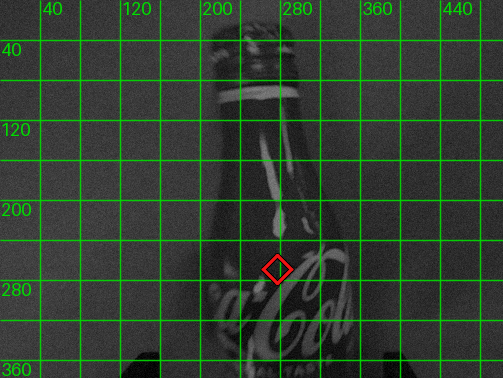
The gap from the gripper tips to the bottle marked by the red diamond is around 6 centimetres.
